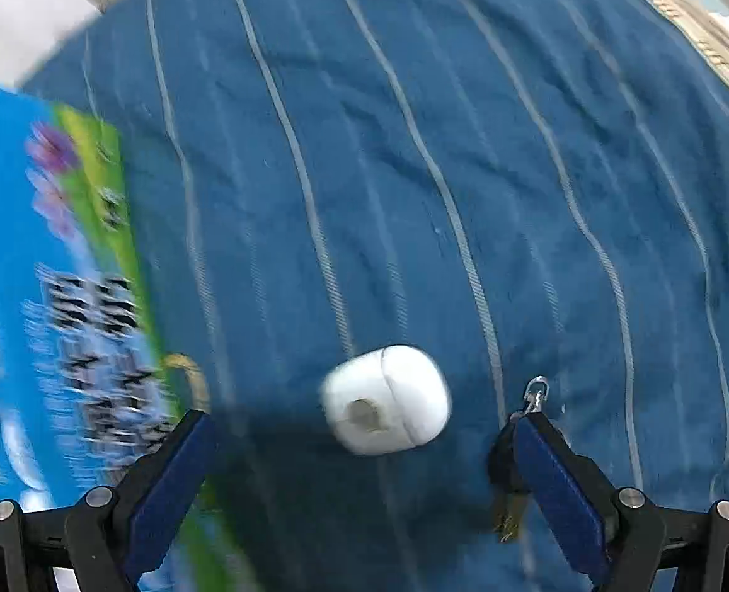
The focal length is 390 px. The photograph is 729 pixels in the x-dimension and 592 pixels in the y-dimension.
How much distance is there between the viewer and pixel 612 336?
0.160 metres

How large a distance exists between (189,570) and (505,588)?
179mm

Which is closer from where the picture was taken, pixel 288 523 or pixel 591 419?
pixel 591 419

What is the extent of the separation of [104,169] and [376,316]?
0.199 meters

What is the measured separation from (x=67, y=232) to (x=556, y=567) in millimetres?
324

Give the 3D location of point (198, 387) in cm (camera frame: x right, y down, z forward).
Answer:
(-10.0, 5.5, 21.4)

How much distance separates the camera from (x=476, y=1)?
0.580 feet

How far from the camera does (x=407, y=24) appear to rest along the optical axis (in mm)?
187

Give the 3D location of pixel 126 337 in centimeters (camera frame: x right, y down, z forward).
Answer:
(-13.2, 2.2, 18.6)

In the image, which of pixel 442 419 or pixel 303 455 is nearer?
pixel 442 419

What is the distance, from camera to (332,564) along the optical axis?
0.195m

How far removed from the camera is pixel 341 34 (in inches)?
7.70

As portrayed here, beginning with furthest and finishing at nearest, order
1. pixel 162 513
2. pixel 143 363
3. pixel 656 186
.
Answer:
pixel 143 363 → pixel 656 186 → pixel 162 513

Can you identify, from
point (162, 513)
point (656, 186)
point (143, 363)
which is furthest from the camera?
point (143, 363)

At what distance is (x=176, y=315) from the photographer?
21.8cm

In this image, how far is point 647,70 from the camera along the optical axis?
5.86 inches

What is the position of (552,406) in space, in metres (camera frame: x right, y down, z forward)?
(0.090, 0.052, 0.165)

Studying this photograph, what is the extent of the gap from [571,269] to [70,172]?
277 millimetres

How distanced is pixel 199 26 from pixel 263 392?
0.264 m

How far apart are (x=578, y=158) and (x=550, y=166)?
0.017 metres

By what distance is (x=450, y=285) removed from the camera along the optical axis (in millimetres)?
182

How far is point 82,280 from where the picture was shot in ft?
0.538

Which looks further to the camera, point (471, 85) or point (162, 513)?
point (471, 85)
